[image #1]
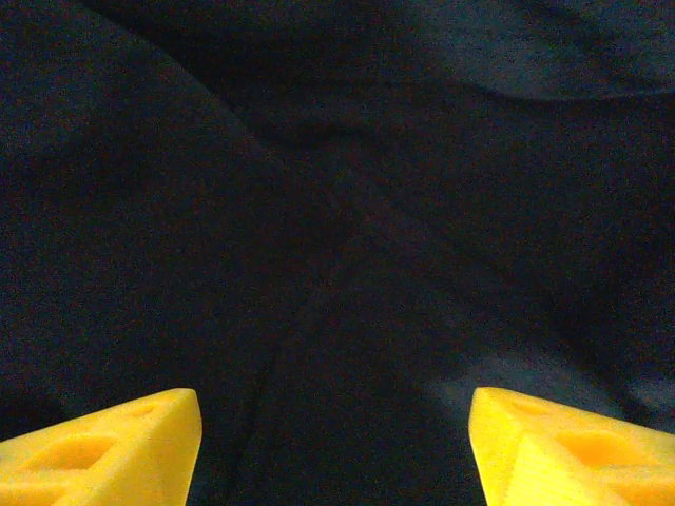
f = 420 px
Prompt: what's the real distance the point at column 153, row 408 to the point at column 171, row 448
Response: 0.3 inches.

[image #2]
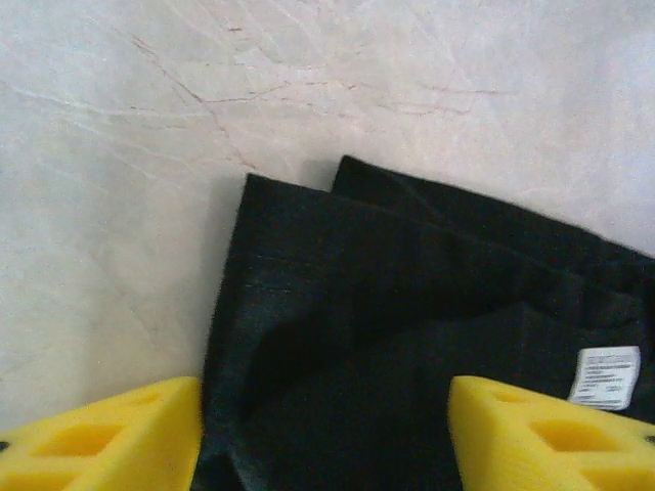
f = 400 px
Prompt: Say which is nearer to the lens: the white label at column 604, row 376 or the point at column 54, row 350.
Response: The point at column 54, row 350.

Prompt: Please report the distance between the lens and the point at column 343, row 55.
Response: 4.1 inches.

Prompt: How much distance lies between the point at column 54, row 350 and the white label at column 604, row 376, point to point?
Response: 8.7 inches.

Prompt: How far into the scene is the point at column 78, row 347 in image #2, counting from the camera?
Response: 3.1 inches.

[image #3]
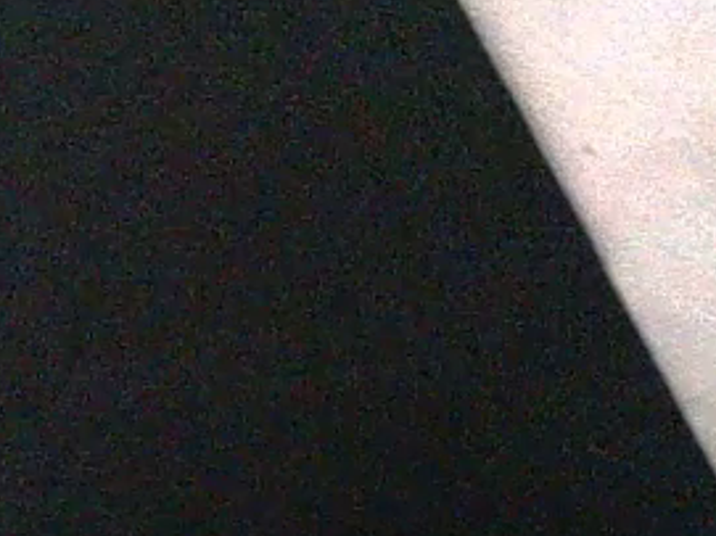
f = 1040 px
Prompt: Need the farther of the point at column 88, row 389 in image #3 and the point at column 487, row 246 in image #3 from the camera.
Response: The point at column 88, row 389 in image #3.

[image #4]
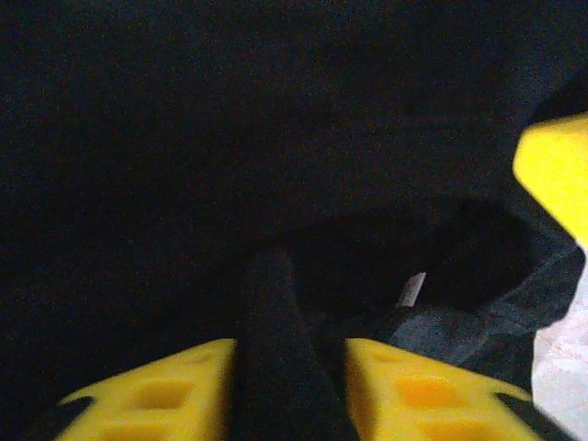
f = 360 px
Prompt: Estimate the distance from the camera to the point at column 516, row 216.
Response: 6.5 inches.

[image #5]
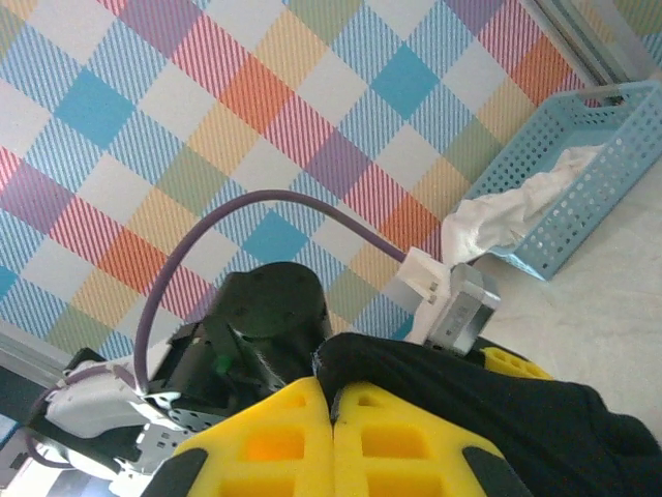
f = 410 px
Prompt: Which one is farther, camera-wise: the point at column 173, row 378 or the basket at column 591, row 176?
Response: The basket at column 591, row 176.

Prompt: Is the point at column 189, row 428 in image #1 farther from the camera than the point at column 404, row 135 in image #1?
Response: No.

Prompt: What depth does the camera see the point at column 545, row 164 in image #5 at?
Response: 28.1 inches.

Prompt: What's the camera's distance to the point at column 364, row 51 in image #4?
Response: 5.0 inches.

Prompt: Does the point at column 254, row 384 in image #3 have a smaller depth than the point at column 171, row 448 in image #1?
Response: No.

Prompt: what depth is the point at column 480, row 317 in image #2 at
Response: 5.5 inches.

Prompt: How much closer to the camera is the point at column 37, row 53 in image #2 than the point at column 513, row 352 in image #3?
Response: 3.5 inches.

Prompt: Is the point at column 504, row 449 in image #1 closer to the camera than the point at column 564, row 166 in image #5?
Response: Yes.

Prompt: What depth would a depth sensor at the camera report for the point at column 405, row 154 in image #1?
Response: 7.0 inches.

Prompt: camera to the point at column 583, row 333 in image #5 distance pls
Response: 18.8 inches.

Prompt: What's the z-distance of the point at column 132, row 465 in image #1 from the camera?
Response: 2.5 inches.

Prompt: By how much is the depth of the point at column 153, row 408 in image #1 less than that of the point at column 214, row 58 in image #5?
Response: 21.1 inches.

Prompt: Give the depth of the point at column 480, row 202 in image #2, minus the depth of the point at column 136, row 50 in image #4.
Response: 1.3 inches.

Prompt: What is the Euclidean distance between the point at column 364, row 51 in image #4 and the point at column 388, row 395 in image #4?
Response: 4.4 inches.

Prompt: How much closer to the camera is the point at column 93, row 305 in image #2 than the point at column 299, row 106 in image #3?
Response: 3.4 inches.

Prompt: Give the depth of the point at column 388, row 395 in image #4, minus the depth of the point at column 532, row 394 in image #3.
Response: -3.7 inches.

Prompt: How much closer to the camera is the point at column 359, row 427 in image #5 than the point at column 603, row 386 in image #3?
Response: 3.4 inches.

